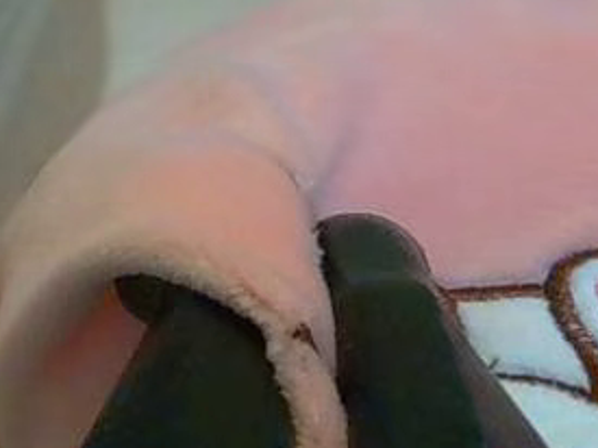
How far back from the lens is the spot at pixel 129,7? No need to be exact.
I'd estimate 90 cm.
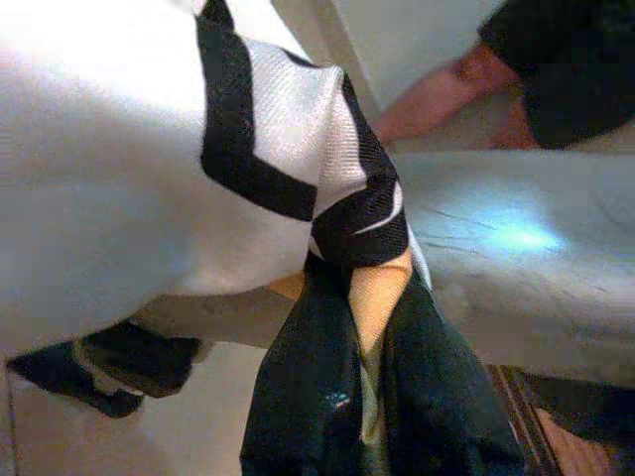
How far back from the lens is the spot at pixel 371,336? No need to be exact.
I'd estimate 7 cm.
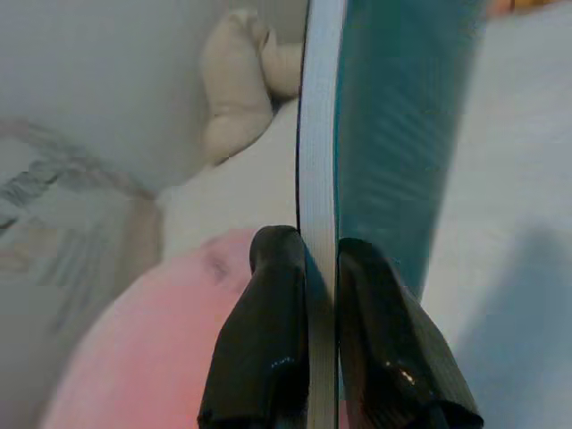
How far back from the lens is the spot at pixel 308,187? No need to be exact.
I'd estimate 8 cm.
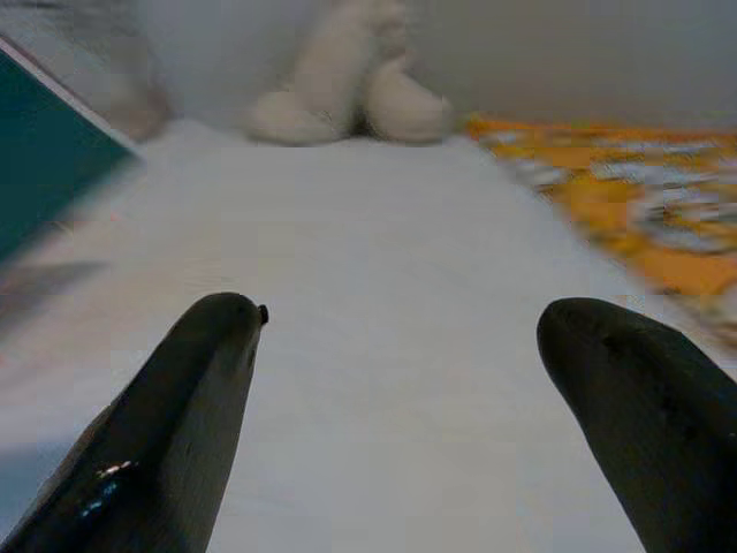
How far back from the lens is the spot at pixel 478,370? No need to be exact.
I'd estimate 37 cm.
